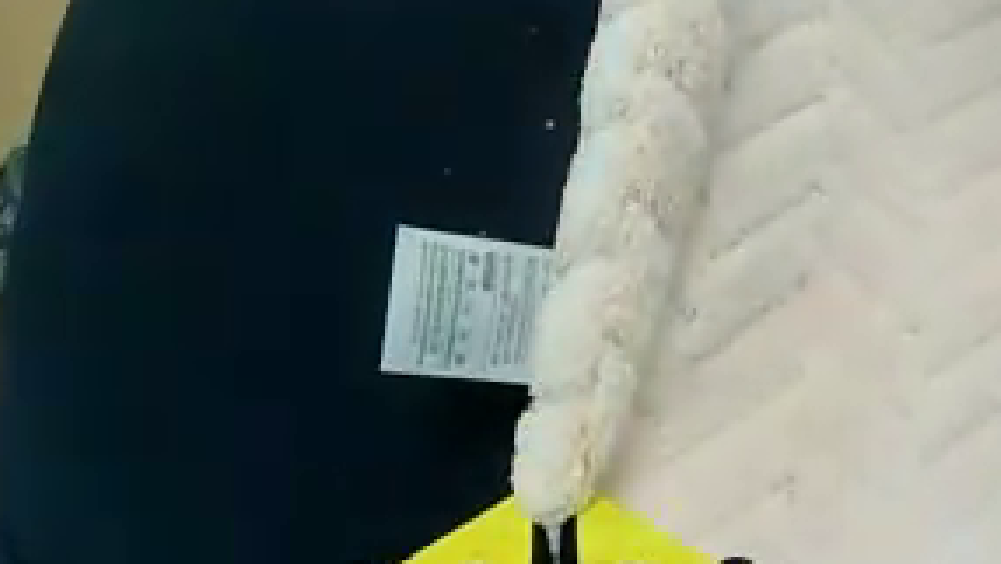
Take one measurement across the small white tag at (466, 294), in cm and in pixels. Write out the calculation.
Actual size ≈ 3.2 cm
Opposite edges: (455, 375), (475, 236)
Apparent size = √((475 - 455)² + (375 - 236)²) = 140 px
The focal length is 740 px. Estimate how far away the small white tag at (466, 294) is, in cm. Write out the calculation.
Depth = focal length × actual size / apparent size = 740 × 3.2 / 140 = 16.9 cm
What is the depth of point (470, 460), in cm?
16.5
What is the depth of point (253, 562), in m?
0.169
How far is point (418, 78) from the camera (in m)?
0.181
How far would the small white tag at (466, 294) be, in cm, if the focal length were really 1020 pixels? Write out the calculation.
Depth = focal length × actual size / apparent size = 1020 × 3.2 / 140 = 23.3 cm
